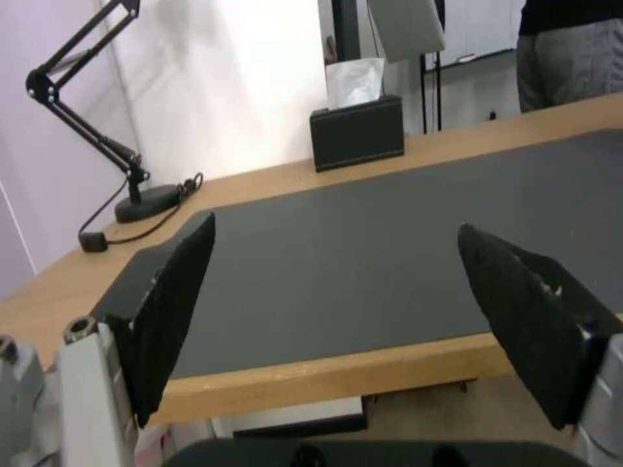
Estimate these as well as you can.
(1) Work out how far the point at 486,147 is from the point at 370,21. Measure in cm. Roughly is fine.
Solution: About 217 centimeters, straight-line.
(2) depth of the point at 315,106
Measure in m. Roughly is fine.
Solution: Close to 0.82 meters.
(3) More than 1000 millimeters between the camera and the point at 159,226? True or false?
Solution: false
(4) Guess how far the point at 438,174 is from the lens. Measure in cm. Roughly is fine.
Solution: It's about 54 centimeters away.
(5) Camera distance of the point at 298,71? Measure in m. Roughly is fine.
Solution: 0.80 meters, roughly.
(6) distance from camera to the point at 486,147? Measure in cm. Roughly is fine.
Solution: 61 centimeters from the camera.
